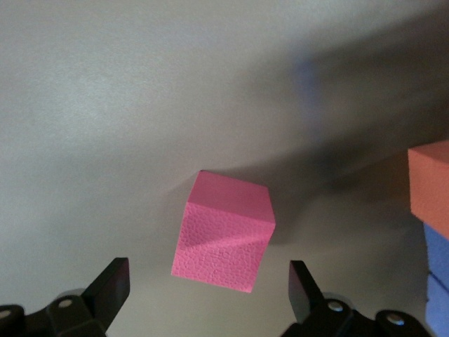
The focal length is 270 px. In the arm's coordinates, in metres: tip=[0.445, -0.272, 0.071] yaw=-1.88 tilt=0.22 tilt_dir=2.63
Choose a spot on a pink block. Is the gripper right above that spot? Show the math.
Pink block: at (228, 220)
Where the gripper would land: (212, 253)
Gap right in the image ~ 0.012 m
Gap up in the image ~ 0.026 m
Image right, in the arm's axes = (cos(yaw), sin(yaw)) = (cos(-1.88), sin(-1.88)) = (-0.304, -0.953)
Image up, in the arm's axes = (-sin(yaw), cos(yaw)) = (0.953, -0.304)
Move = gap right * image right + gap up * image up = 0.012 * (-0.304, -0.953) + 0.026 * (0.953, -0.304) = (0.021, -0.019) m
New position = tip + move = (0.445, -0.272) + (0.021, -0.019) = (0.466, -0.291) m
Distance to move = sqrt(0.021**2 + (-0.019)**2) = 0.028 m
Lined up (within 0.02 m)? 0.028 >= 0.02, so no
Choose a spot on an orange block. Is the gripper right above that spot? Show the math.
Orange block: at (428, 159)
Where the gripper would land: (212, 253)
Gap right in the image ~ 0.154 m
Gap up in the image ~ 0.056 m
Image right, in the arm's axes = (cos(yaw), sin(yaw)) = (cos(-1.88), sin(-1.88)) = (-0.304, -0.953)
Image up, in the arm's axes = (-sin(yaw), cos(yaw)) = (0.953, -0.304)
Move = gap right * image right + gap up * image up = 0.154 * (-0.304, -0.953) + 0.056 * (0.953, -0.304) = (0.007, -0.164) m
New position = tip + move = (0.445, -0.272) + (0.007, -0.164) = (0.452, -0.436) m
Distance to move = sqrt(0.007**2 + (-0.164)**2) = 0.164 m
Lined up (within 0.02 m)? 0.164 >= 0.02, so no
